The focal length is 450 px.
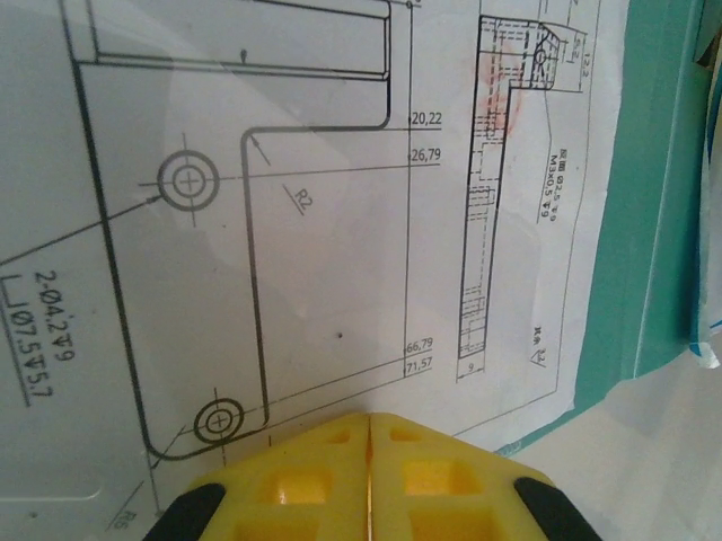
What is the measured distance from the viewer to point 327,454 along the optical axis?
7.3 cm

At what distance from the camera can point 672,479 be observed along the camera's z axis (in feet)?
0.761

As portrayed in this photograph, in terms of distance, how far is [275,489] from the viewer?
7.0 centimetres

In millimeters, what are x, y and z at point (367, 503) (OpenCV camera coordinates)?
(1, 33, 63)

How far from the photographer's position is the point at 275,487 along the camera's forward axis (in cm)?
7.0

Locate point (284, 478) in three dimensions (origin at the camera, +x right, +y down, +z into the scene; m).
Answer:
(-0.012, 0.034, 0.071)

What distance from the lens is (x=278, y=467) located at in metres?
0.070

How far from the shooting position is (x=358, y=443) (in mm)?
76

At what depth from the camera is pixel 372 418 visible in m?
0.085

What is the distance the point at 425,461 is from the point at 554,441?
0.331ft

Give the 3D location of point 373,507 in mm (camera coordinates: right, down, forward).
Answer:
(2, 31, 58)

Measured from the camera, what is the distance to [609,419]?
0.171 metres

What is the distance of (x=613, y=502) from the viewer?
193 millimetres

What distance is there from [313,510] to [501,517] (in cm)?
2.4

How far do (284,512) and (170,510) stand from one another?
15 millimetres
